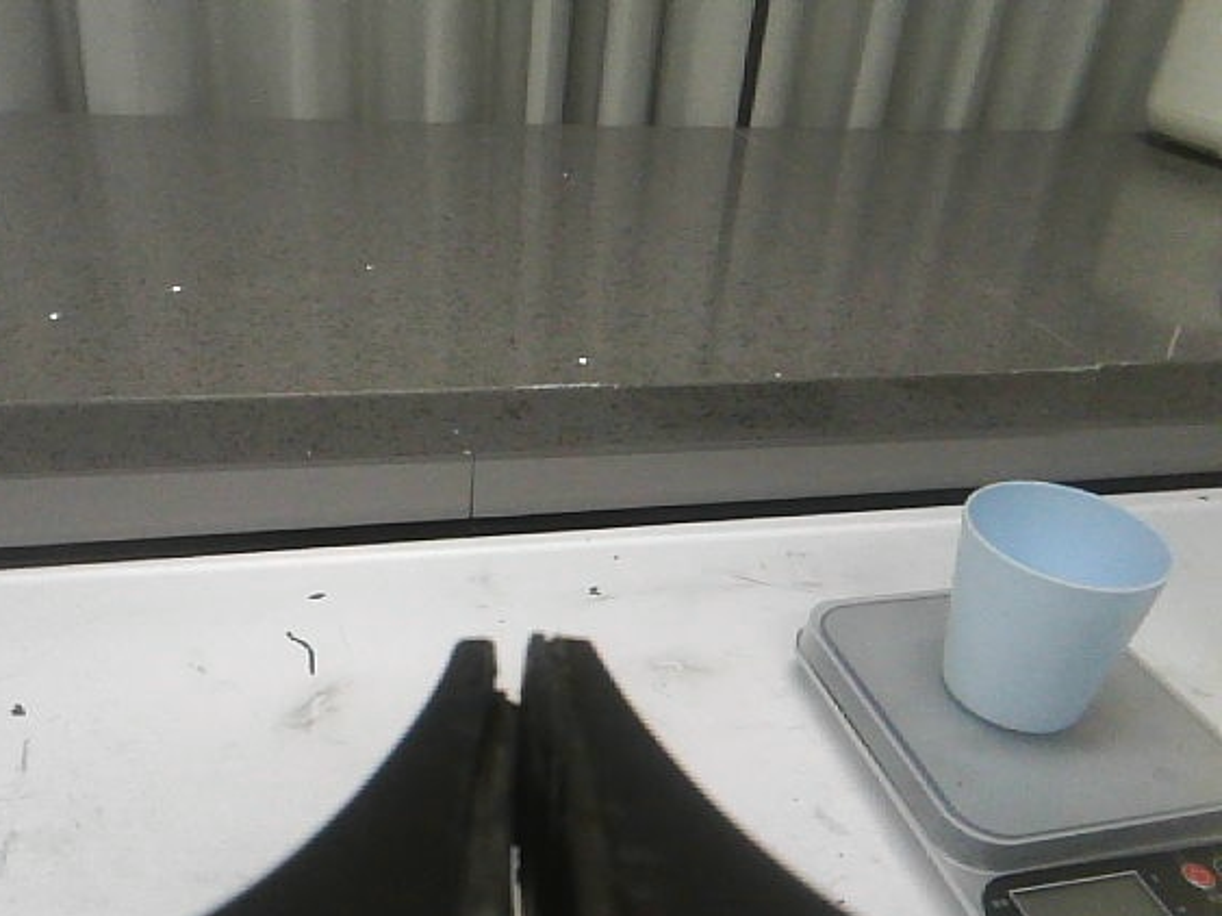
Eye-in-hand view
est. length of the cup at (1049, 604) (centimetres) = 10.1
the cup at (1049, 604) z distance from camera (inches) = 15.5
